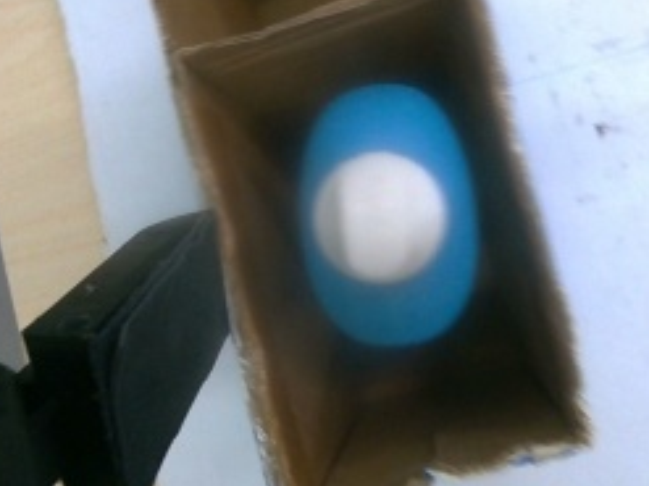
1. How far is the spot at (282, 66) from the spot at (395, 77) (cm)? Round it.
Roughly 5 cm.
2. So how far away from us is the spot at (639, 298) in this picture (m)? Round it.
The depth is 0.30 m.
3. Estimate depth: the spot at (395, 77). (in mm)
The camera is 233 mm from the spot at (395, 77).
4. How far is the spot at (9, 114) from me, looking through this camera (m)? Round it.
Maybe 0.40 m.
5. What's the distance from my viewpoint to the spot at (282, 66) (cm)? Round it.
20 cm or so.
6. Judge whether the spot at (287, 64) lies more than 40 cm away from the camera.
no
